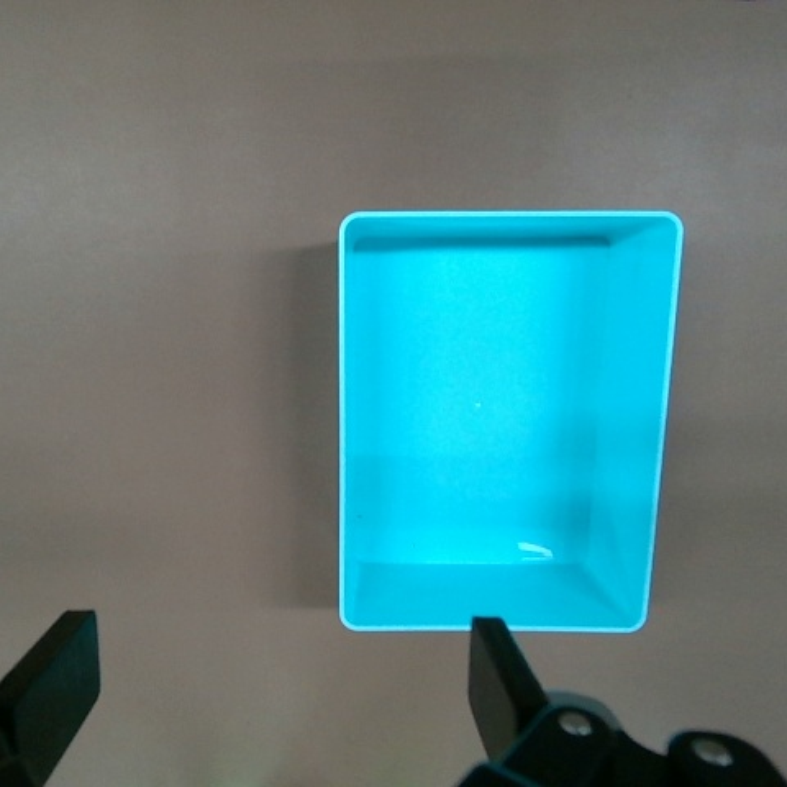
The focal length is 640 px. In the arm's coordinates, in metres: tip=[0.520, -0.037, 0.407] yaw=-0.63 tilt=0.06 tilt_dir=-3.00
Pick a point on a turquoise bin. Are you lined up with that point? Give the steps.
Turquoise bin: pixel (509, 336)
Spot straight below the gripper: (334, 392)
Error right in the image ~ 0.151 m
Error up in the image ~ 0.047 m
Image right, in the arm's axes = (cos(yaw), sin(yaw)) = (cos(-0.63), sin(-0.63)) = (0.808, -0.589)
Image up, in the arm's axes = (-sin(yaw), cos(yaw)) = (0.589, 0.808)
Move = error right * image right + error up * image up = 0.151 * (0.808, -0.589) + 0.047 * (0.589, 0.808) = (0.150, -0.051) m
Target = tip + move = (0.520, -0.037) + (0.150, -0.051) = (0.670, -0.088) m
Length of the move = sqrt(0.150**2 + (-0.051)**2) = 0.158 m
Lined up (within 0.02 m)? 0.158 >= 0.02, so no
